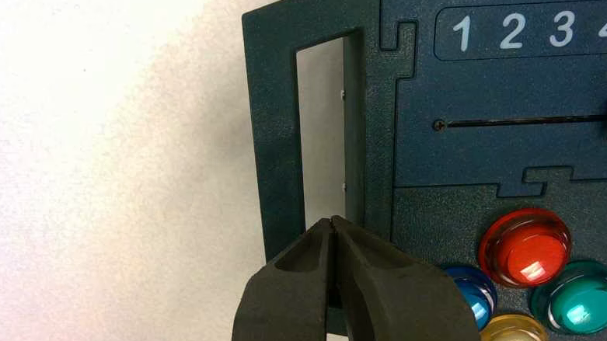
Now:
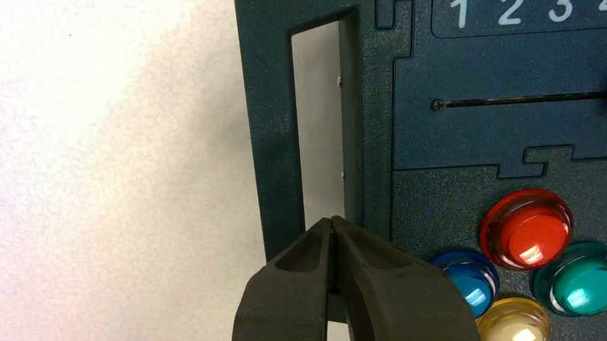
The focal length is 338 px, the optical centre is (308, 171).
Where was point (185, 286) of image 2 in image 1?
[185, 291]
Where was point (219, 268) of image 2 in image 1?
[219, 273]
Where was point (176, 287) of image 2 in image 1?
[176, 292]
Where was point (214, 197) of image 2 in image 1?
[213, 203]
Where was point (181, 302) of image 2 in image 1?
[181, 307]
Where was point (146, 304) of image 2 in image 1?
[146, 308]
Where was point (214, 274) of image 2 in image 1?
[214, 279]
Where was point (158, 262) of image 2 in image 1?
[158, 267]
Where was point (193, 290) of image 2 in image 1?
[193, 295]
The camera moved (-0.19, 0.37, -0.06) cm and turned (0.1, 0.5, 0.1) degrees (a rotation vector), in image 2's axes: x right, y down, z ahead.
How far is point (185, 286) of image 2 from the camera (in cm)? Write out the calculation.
In image 1: (185, 291)
Lens distortion: small
Corrected for the turn = (185, 291) rotated by (-0.1, -0.5, -0.1) degrees = (182, 292)
Shift in y = 292 − 286 = 6 px, too small to triangulate
Estimated depth ≈ 22.3 cm
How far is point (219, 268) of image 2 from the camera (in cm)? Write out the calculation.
In image 1: (219, 273)
Lens distortion: small
Corrected for the turn = (219, 273) rotated by (-0.1, -0.5, -0.1) degrees = (216, 274)
Shift in y = 274 − 268 = 6 px, too small to triangulate
Estimated depth ≈ 21.8 cm
